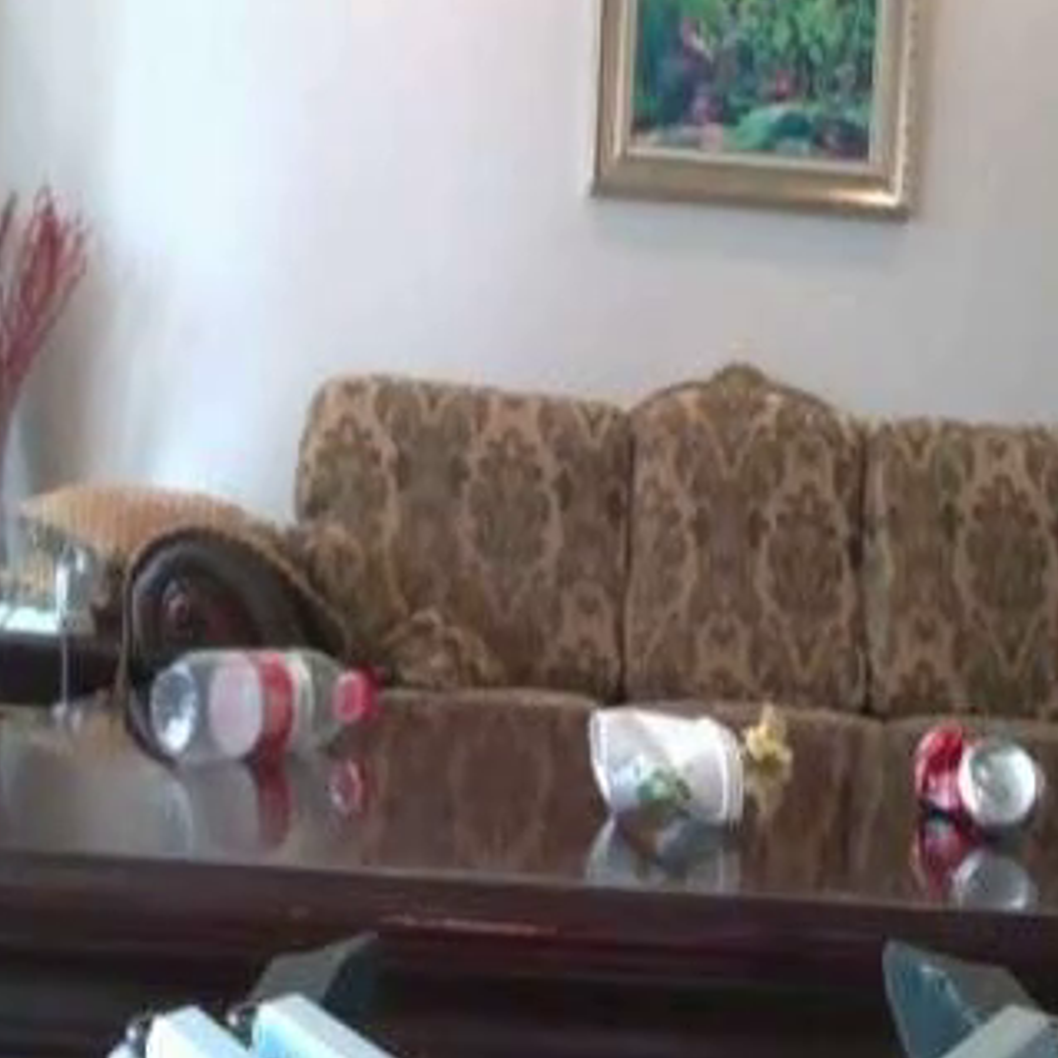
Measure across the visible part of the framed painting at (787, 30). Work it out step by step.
Real size ≈ 79.3 cm
Opposite edges: (602, 19), (916, 39)
Apparent size = √((916 − 602)² + (39 − 19)²) = 315 px
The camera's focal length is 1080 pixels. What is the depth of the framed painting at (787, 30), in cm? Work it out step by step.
Depth = focal length × real size ÷ apparent size = 1080 × 79.3 ÷ 315 = 271.9 cm
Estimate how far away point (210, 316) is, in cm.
273.8
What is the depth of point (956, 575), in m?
2.381
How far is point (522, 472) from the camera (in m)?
2.426
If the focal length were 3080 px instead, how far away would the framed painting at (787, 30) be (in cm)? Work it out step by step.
Depth = focal length × real size ÷ apparent size = 3080 × 79.3 ÷ 315 = 775.4 cm
